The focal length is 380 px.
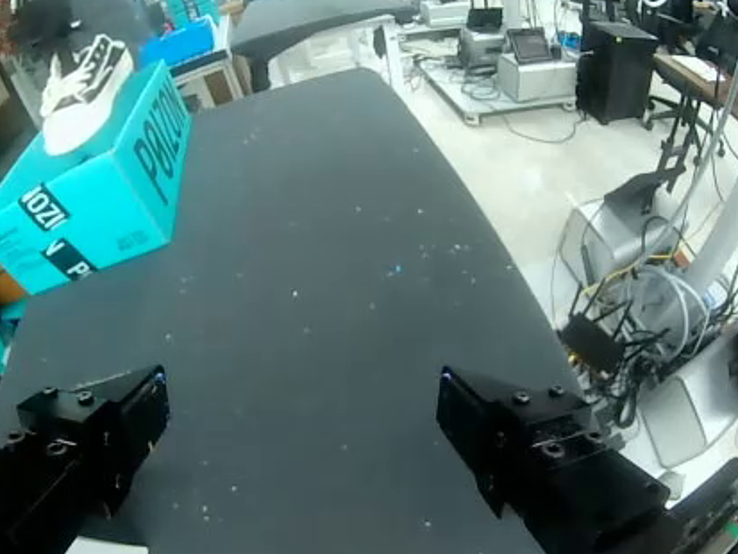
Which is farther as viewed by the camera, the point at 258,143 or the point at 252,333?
the point at 258,143

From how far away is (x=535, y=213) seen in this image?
1.399 m

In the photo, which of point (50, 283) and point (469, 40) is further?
point (469, 40)

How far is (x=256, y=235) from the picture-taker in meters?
0.440

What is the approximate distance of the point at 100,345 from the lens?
1.171 feet

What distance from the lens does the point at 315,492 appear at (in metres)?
0.257

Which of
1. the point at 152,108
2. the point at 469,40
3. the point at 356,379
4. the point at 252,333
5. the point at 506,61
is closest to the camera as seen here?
the point at 356,379

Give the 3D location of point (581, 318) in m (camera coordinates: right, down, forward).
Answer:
(0.628, 0.132, 0.977)

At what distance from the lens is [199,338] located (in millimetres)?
355

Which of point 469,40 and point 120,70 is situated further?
point 469,40

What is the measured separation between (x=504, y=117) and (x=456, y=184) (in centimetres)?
173.1

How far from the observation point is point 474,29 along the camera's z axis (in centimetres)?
196.2

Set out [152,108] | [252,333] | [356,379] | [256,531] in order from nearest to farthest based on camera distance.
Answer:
[256,531] → [356,379] → [252,333] → [152,108]

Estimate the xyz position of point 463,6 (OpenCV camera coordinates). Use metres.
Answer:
(0.915, -2.246, 2.535)

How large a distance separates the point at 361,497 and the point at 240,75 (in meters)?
1.449

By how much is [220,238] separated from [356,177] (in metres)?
0.193

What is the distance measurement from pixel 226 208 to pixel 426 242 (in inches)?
10.77

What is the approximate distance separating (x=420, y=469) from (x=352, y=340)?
0.433 feet

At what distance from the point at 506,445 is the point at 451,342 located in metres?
0.254

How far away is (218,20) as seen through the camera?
60.72 inches

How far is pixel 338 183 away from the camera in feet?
1.582

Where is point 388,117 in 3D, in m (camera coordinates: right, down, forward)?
(0.038, -0.258, 0.575)

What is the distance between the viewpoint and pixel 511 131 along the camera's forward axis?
5.809 feet
